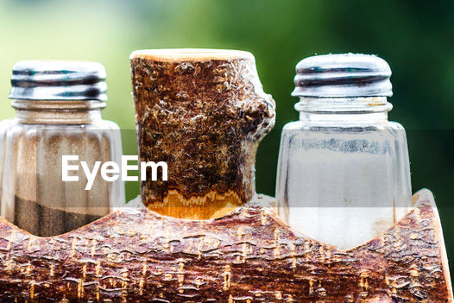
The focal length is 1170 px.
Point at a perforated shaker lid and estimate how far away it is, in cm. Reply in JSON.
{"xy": [343, 76], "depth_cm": 38.5}
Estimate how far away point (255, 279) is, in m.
0.37
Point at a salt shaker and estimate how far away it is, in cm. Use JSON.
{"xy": [343, 153], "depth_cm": 38.6}
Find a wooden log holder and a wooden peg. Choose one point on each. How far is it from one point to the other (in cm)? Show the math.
Wooden log holder: pixel (188, 294), depth ≈ 37.4 cm
Wooden peg: pixel (200, 127), depth ≈ 39.1 cm
Offset across the image ≈ 5.4 cm
Depth offset = 39.1 − 37.4 = 1.7 cm
Straight-line distance = √(offset across the image² + depth offset²) = √(5.4² + 1.7²) = 5.7 cm
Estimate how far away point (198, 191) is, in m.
0.40
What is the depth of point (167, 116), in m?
0.39
